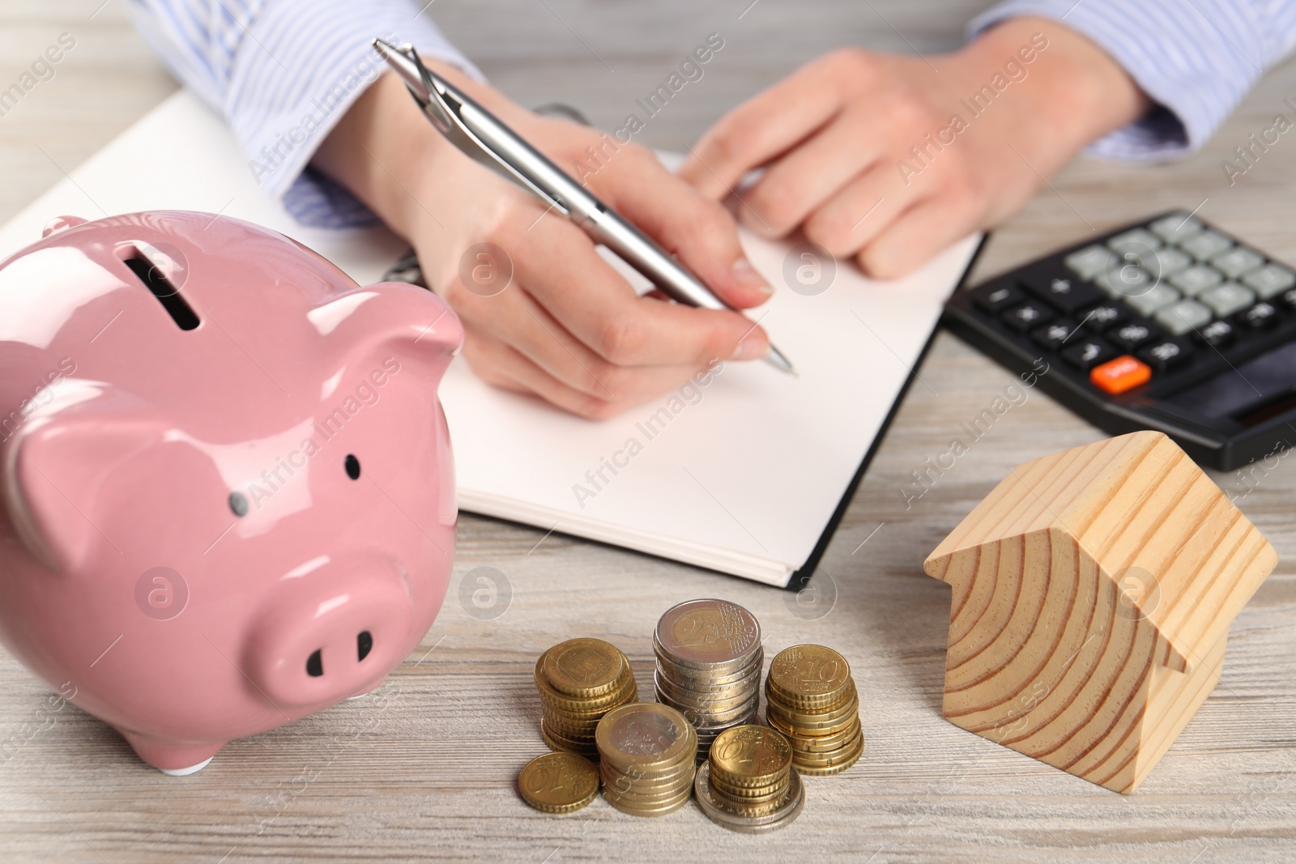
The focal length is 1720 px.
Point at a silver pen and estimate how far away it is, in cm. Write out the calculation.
Pixel: (544, 179)
Edge pixels: (373, 47), (794, 373)
Size in the image = √((794 - 373)² + (373 - 47)²) = 532 px
Real size ≈ 13.5 cm
Depth = focal length · real size / size in the image = 1720 · 13.5 / 532 = 43.6 cm
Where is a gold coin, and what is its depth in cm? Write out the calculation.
Pixel: (645, 734)
Edge pixels: (595, 734), (697, 738)
Size in the image = √((697 - 595)² + (738 - 734)²) = 102 px
Real size ≈ 2.1 cm
Depth = focal length · real size / size in the image = 1720 · 2.1 / 102 = 35.4 cm
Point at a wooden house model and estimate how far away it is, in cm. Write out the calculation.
Pixel: (1095, 605)
Edge pixels: (1012, 747), (1183, 453)
Size in the image = √((1183 - 1012)² + (747 - 453)²) = 340 px
Real size ≈ 7.2 cm
Depth = focal length · real size / size in the image = 1720 · 7.2 / 340 = 36.4 cm
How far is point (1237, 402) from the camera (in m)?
0.46
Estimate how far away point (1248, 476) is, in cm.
45.2
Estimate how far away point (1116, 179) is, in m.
0.60
